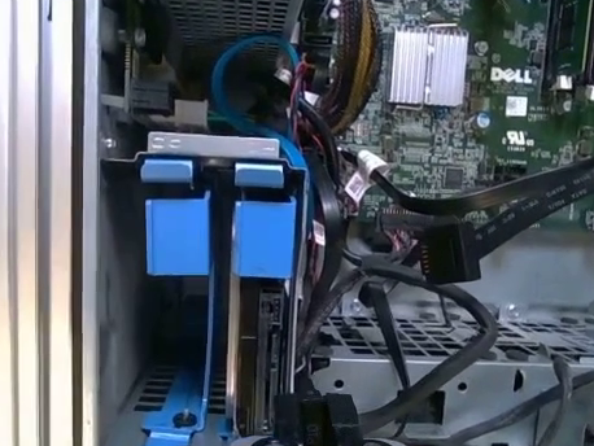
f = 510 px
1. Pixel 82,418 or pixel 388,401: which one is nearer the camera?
Pixel 82,418.
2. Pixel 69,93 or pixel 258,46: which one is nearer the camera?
Pixel 258,46.
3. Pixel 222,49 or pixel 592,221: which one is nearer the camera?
Pixel 222,49.
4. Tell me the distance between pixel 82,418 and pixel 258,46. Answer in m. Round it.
0.17 metres.
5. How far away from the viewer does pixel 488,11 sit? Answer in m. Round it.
0.32 metres.
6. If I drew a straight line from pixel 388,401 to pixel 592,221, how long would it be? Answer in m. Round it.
0.19 metres.
